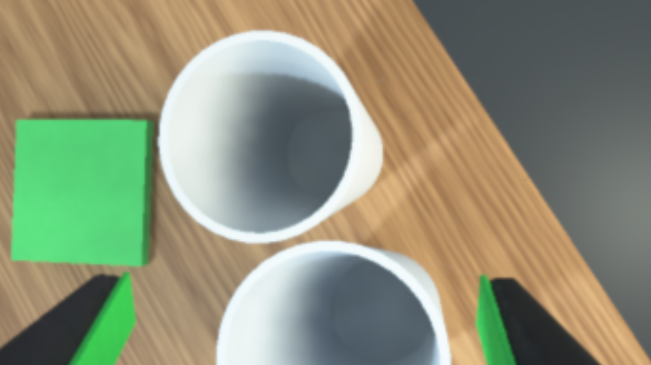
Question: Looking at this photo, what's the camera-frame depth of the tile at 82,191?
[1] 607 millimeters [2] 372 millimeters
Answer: [2] 372 millimeters

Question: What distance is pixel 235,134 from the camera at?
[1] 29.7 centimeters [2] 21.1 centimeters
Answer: [1] 29.7 centimeters

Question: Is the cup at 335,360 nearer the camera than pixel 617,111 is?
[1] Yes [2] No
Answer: [1] Yes

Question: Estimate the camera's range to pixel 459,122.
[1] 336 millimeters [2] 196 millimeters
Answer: [1] 336 millimeters

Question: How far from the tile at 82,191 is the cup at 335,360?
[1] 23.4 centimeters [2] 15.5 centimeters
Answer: [2] 15.5 centimeters

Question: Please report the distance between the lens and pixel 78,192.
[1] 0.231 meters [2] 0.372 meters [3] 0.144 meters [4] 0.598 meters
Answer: [2] 0.372 meters

